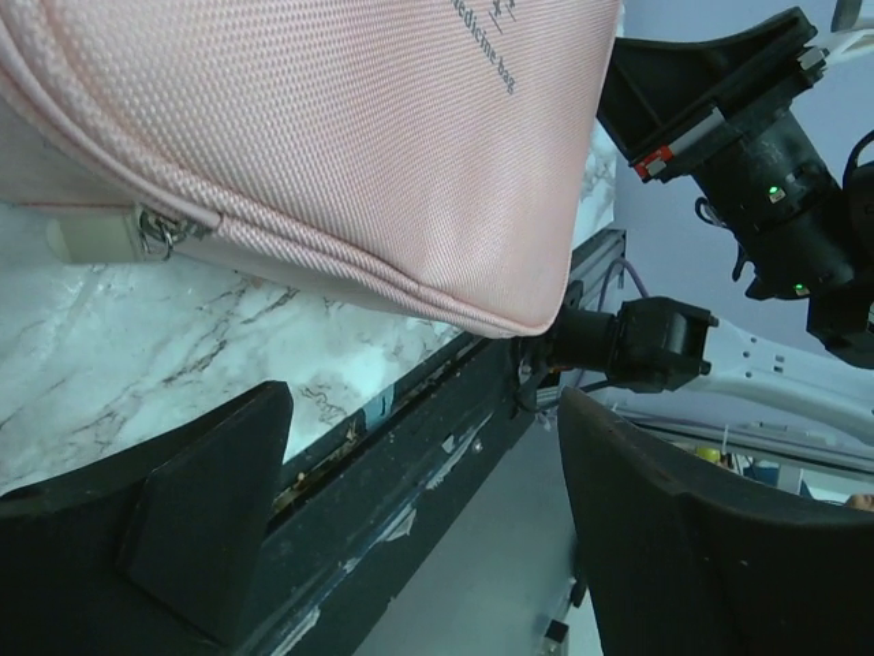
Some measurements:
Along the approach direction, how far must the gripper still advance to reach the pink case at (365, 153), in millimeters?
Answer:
Something like 33mm.
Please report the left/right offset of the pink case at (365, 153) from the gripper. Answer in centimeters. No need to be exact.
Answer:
Maybe 1cm left.
